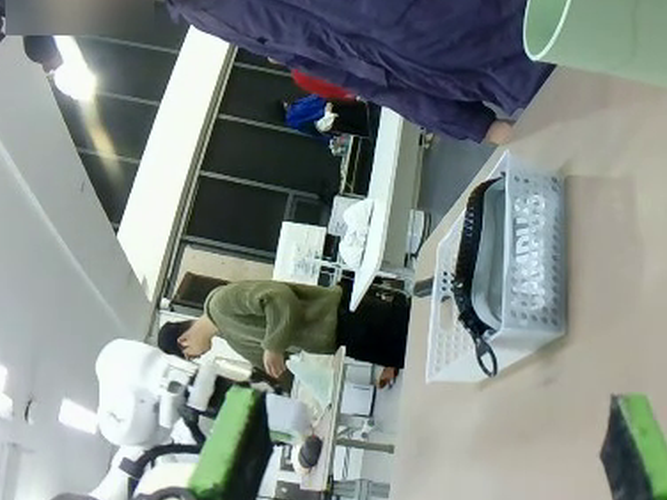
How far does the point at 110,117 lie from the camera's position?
199.38 inches

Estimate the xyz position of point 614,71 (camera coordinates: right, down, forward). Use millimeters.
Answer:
(175, -111, 366)

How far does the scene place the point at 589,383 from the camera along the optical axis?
0.534 m

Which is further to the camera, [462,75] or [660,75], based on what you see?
[462,75]

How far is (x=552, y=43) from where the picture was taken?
13.71 inches

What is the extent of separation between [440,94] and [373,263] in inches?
47.19

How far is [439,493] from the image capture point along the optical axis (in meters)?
0.905

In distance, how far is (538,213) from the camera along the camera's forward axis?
0.645m

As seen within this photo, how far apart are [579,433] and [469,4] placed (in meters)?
0.493

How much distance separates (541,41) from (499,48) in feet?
1.268

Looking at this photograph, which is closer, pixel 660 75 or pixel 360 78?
pixel 660 75

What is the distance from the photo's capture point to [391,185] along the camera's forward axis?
82.67 inches

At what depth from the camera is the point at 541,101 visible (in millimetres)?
763

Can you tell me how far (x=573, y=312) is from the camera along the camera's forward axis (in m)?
0.592

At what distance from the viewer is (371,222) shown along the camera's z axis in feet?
7.208

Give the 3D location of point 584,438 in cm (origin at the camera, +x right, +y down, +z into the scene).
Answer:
(21.7, 16.9, 52.3)

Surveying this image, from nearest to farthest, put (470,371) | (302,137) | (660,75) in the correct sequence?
(660,75)
(470,371)
(302,137)

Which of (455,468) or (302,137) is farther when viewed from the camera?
(302,137)

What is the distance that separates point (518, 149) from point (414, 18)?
0.225 m

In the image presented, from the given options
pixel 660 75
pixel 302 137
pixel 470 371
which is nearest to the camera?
pixel 660 75

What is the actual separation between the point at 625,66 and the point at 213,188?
17.305ft

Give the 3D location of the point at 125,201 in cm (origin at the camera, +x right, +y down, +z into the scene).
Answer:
(-171.6, -38.4, 512.0)

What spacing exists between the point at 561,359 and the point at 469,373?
18.9cm
